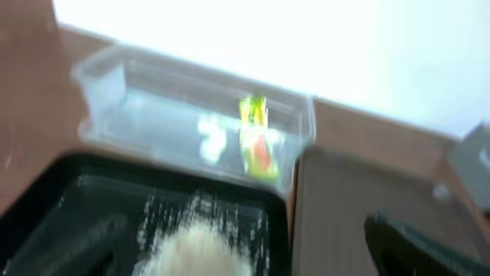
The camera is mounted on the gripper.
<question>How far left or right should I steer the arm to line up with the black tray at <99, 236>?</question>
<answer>44 mm left</answer>
